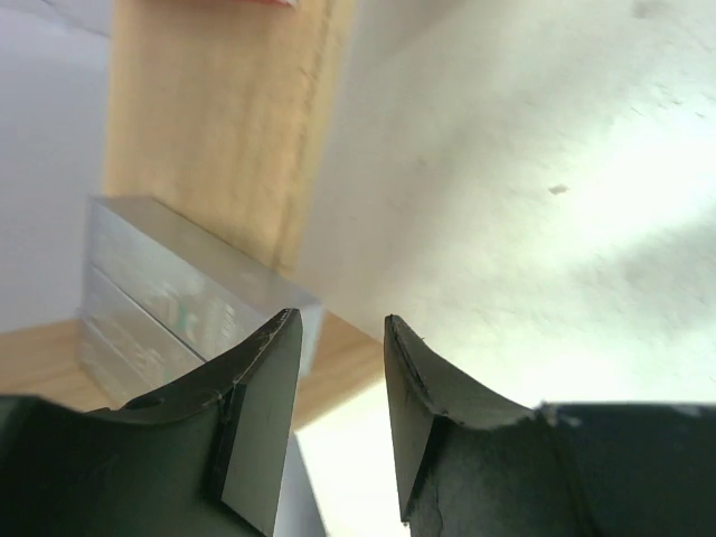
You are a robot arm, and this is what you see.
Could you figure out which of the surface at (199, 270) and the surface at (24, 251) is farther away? surface at (24, 251)
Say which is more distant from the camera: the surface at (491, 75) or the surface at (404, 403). surface at (491, 75)
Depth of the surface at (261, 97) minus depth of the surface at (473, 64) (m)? -0.145
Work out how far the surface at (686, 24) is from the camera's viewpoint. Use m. 0.283
